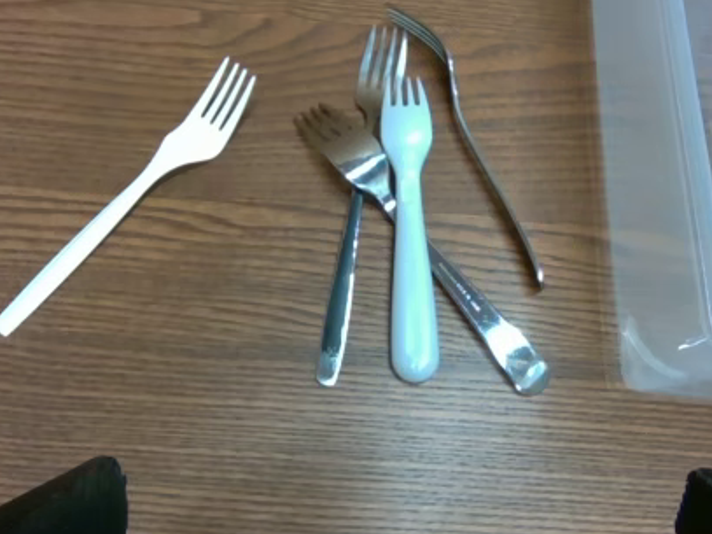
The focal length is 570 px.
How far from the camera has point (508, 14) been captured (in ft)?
1.137

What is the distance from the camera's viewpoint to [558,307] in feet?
0.903

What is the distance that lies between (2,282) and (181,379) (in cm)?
9.7

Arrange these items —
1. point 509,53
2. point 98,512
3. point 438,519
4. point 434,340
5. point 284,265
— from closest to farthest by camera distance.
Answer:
point 98,512, point 438,519, point 434,340, point 284,265, point 509,53

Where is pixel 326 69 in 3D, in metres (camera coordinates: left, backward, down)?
(0.016, -0.327, -0.112)

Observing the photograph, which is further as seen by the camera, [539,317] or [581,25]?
[581,25]

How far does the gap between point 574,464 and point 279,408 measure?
0.136m

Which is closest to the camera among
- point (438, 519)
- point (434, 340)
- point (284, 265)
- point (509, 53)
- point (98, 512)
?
point (98, 512)

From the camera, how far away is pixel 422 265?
0.271 meters

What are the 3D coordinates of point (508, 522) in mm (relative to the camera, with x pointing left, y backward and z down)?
(-66, -238, 111)

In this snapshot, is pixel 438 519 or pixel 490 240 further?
pixel 490 240

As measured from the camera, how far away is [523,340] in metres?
0.266

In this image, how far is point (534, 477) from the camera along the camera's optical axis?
245 millimetres

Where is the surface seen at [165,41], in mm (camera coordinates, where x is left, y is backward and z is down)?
(106, -333, -127)

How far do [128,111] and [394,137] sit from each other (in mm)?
143

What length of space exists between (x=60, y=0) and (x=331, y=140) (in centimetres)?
18.3

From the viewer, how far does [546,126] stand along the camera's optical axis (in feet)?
1.036

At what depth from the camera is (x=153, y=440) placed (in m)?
0.250

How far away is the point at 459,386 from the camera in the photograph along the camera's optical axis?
0.260m

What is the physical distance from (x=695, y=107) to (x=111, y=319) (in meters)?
0.262

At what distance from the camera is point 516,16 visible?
0.346m

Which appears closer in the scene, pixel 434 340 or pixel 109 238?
pixel 434 340

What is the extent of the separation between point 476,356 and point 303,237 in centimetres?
10.3
